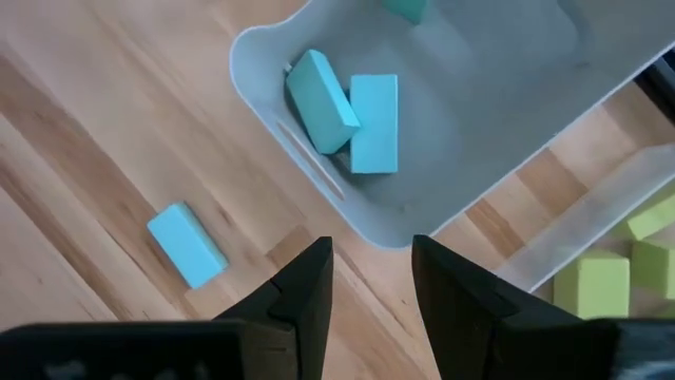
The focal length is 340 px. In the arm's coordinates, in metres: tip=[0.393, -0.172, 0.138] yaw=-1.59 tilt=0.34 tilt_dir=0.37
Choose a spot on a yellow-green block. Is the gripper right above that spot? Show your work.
Yellow-green block: pixel (592, 284)
Where the gripper would land: (383, 210)
Error right in the picture ≈ 0.129 m
Error up in the picture ≈ -0.043 m
Picture right, in the arm's axes = (cos(yaw), sin(yaw)) = (cos(-1.59), sin(-1.59)) = (-0.019, -1.000)
Picture up, in the arm's axes = (-sin(yaw), cos(yaw)) = (1.000, -0.019)
Move = error right × picture right + error up × picture up = 0.129 × (-0.019, -1.000) + (-0.043) × (1.000, -0.019) = (-0.045, -0.128) m
Target = tip + move = (0.393, -0.172) + (-0.045, -0.128) = (0.348, -0.300) m
Length of the move = √((-0.045)² + (-0.128)²) = 0.136 m
Lined up (within 0.02 m)? 0.136 ≥ 0.02, so no
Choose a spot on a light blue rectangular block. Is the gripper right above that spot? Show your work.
Light blue rectangular block: pixel (373, 91)
Where the gripper would land: (383, 210)
Error right in the picture ≈ -0.006 m
Error up in the picture ≈ 0.075 m
Picture right, in the arm's axes = (cos(yaw), sin(yaw)) = (cos(-1.59), sin(-1.59)) = (-0.019, -1.000)
Picture up, in the arm's axes = (-sin(yaw), cos(yaw)) = (1.000, -0.019)
Move = error right × picture right + error up × picture up = -0.006 × (-0.019, -1.000) + 0.075 × (1.000, -0.019) = (0.075, 0.005) m
Target = tip + move = (0.393, -0.172) + (0.075, 0.005) = (0.468, -0.167) m
Length of the move = √(0.075² + 0.005²) = 0.075 m
Lined up (within 0.02 m)? 0.075 ≥ 0.02, so no
